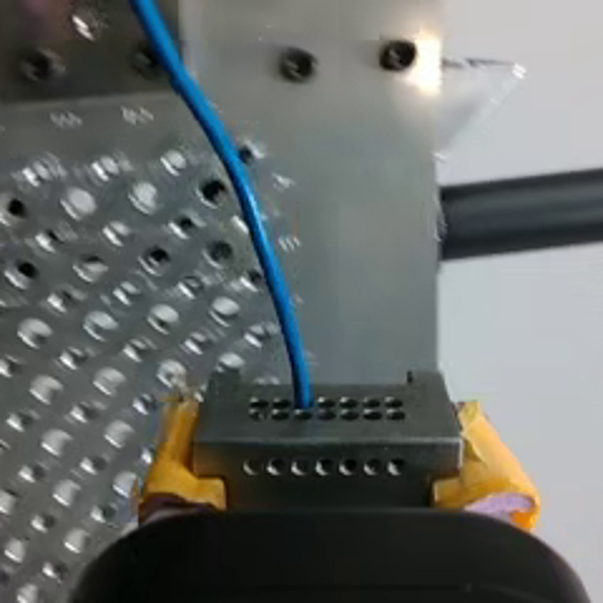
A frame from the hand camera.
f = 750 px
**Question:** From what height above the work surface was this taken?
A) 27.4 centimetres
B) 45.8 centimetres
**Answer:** A)

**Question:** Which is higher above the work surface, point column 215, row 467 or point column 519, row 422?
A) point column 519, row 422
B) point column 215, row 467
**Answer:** B)

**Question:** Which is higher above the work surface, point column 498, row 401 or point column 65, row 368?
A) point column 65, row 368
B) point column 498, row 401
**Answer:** A)

